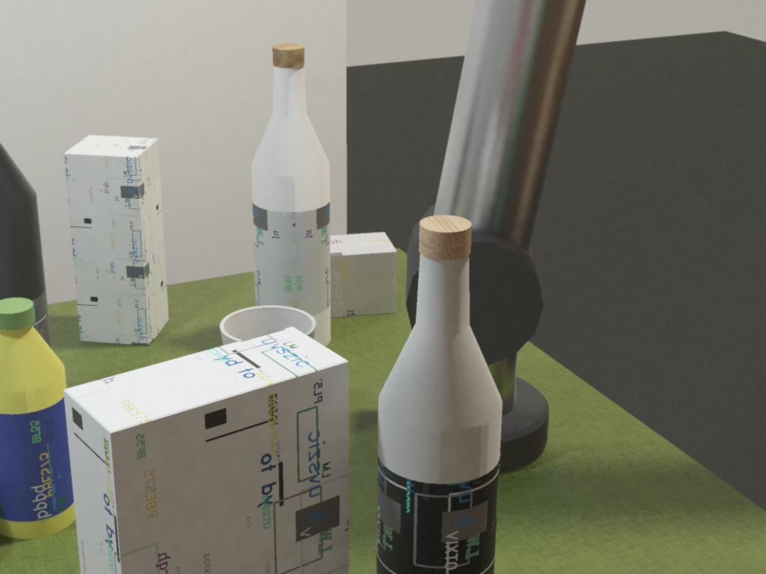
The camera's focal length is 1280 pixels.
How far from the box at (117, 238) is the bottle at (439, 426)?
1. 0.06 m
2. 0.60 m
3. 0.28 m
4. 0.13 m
2
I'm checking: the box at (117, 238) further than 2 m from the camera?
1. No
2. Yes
1
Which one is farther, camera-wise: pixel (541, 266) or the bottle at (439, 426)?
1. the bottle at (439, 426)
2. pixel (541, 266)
2
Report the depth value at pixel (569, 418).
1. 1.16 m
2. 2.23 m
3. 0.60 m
1
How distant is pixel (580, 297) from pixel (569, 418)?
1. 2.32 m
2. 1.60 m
1
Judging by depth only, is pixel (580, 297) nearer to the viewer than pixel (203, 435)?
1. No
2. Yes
1
